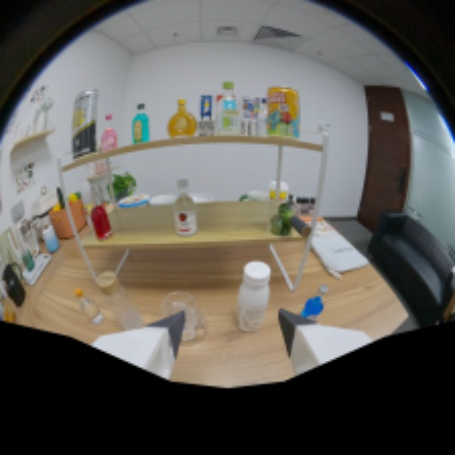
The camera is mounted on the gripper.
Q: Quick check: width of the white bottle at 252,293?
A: 0.047 metres.
